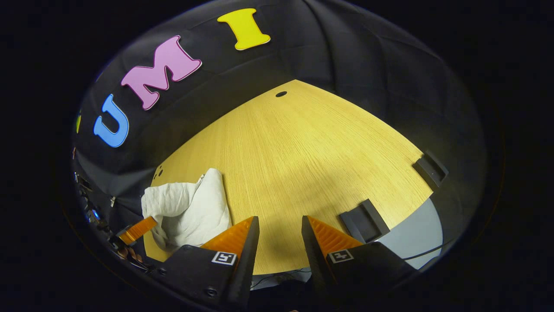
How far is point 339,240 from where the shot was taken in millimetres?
86

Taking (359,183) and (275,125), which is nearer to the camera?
(359,183)

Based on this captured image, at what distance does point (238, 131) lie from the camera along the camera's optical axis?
1.525ft

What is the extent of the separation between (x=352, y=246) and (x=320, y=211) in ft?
0.42

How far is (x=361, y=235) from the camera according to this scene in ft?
0.48

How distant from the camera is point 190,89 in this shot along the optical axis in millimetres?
442

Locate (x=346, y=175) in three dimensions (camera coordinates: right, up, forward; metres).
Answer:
(0.119, -0.031, 0.219)

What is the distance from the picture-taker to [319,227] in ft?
0.37

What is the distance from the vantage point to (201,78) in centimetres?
42.3

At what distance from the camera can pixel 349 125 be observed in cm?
28.8

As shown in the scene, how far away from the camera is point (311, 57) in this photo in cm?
47.3

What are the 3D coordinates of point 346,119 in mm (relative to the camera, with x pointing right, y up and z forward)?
(172, 114, 305)

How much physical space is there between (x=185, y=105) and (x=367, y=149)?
0.71 meters

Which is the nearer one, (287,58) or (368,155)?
(368,155)

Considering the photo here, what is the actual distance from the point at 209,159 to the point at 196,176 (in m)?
0.08

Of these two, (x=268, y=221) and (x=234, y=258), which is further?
(x=268, y=221)

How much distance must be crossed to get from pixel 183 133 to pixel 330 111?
2.317 feet

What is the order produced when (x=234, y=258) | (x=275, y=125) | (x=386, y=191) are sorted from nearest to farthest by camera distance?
(x=234, y=258)
(x=386, y=191)
(x=275, y=125)

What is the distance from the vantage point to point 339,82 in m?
0.52

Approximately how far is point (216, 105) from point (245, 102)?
0.477ft

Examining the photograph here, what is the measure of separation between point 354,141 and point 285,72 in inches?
21.94

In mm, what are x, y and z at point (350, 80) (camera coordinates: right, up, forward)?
(333, 410, 471)

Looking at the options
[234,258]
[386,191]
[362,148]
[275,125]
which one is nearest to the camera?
[234,258]
